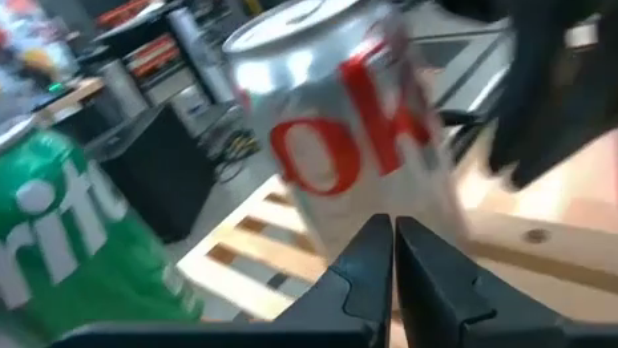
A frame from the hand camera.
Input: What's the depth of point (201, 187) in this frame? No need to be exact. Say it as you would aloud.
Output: two hundred fifty-eight centimetres
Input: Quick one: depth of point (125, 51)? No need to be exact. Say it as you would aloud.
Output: three hundred seven centimetres
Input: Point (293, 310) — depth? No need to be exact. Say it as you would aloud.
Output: six centimetres
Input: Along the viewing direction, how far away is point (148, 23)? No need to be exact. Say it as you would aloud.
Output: three hundred four centimetres
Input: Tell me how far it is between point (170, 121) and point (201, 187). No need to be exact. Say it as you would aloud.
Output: forty-one centimetres
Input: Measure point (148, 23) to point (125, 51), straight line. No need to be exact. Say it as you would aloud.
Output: twenty-five centimetres
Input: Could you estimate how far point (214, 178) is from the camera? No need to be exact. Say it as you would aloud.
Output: two hundred seventy-five centimetres
